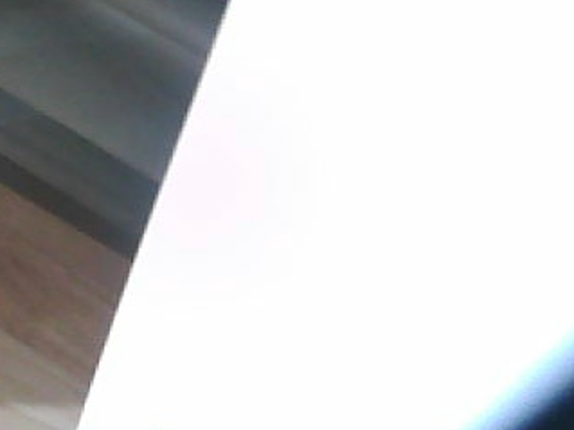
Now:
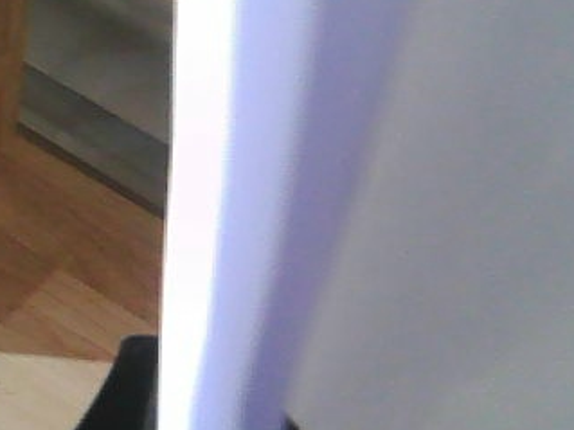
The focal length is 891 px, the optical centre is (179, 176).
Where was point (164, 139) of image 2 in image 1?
[58, 116]
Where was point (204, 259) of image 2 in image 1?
moved
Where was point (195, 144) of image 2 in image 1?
moved
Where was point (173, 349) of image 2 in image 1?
moved
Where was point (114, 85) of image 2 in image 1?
out of view
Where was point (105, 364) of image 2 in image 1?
out of view
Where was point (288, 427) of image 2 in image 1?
on the gripper
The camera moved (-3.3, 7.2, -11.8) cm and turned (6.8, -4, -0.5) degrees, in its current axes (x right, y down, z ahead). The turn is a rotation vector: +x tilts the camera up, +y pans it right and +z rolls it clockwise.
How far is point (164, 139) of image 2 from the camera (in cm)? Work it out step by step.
In image 1: (58, 116)
Lens distortion: small
Without the rotation = (58, 116) rotated by (-6.8, 4, 0.5) degrees = (121, 221)
Shift in y = 221 - 139 = 82 px
Pixels from centre = 221 - 176 = 45 px
Depth = (focal length · move down - pixels from centre · move ahead) / shift = (891 · 7.2 - 45 · (-11.8)) / 82 = (6415.2 - (-531)) / 82 = 6946.2 / 82 = 84.7 cm
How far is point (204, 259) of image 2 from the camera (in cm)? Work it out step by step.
In image 1: it moved, so can't triangulate
Depth by eye ≈ 6.8 cm
